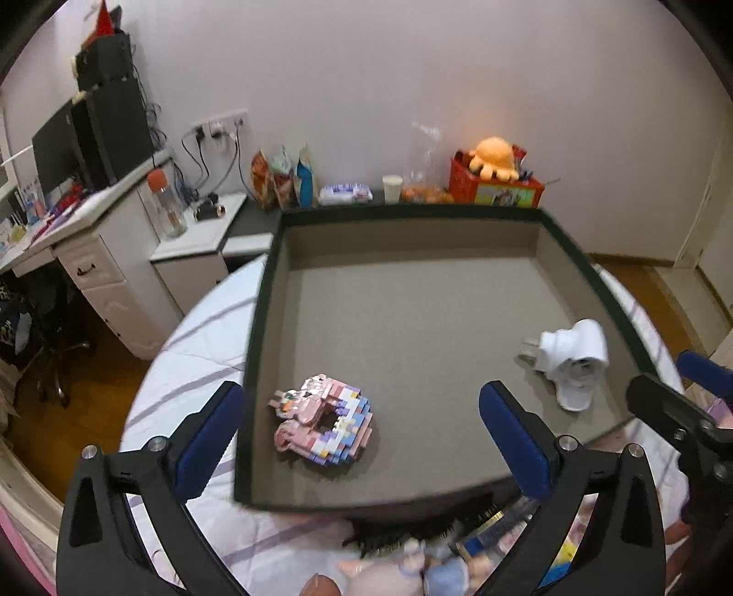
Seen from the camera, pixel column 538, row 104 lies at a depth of 77.0 cm.
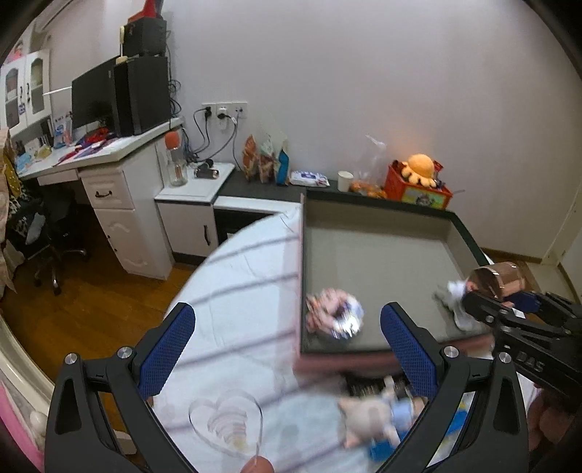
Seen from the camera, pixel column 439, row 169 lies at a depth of 99.0 cm.
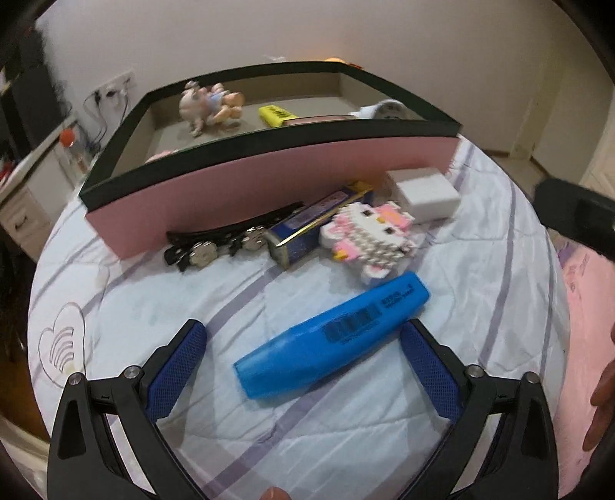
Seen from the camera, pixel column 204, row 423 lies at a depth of 7.9 cm.
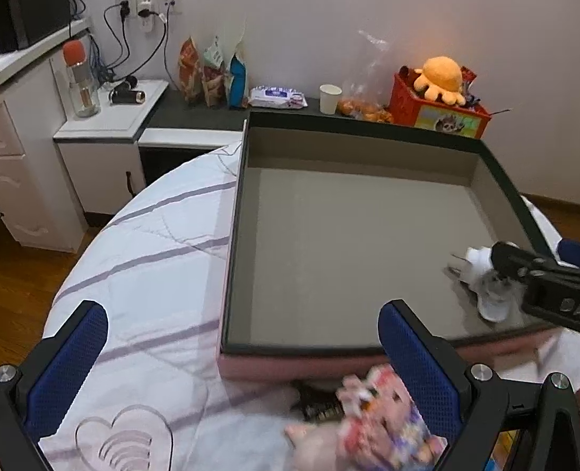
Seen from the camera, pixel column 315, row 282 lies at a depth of 25.2 cm.
